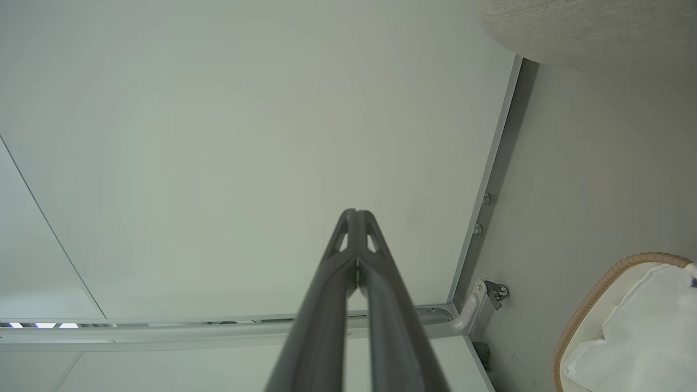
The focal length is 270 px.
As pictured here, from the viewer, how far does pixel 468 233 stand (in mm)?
796

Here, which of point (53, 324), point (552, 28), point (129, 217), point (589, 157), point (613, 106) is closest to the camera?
point (552, 28)

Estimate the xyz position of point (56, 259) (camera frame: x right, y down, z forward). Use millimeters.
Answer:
(-810, 176, 696)

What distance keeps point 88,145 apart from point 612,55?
0.87 m

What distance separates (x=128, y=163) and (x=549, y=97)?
0.96 meters

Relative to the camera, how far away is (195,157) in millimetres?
613

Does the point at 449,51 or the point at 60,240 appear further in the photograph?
the point at 60,240

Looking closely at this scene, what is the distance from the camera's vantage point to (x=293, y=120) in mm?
600

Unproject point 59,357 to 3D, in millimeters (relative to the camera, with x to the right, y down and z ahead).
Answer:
(-808, 450, 687)

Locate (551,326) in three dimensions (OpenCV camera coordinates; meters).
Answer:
(0.451, 0.289, 0.576)

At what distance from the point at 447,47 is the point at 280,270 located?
71.7 centimetres

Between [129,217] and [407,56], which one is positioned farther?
[129,217]

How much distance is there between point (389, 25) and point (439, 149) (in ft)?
0.98

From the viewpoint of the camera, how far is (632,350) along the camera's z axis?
1.131ft

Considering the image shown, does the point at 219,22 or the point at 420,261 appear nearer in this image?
the point at 219,22

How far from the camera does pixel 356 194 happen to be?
0.70 metres

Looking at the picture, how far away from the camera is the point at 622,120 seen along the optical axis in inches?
16.71

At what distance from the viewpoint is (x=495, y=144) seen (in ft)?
2.18

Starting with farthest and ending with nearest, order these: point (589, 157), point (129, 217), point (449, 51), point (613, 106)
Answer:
point (129, 217) → point (449, 51) → point (589, 157) → point (613, 106)

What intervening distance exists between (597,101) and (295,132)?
596 mm

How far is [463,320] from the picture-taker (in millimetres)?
778

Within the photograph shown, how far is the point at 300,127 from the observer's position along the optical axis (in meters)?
0.61

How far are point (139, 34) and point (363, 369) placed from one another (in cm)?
92.2
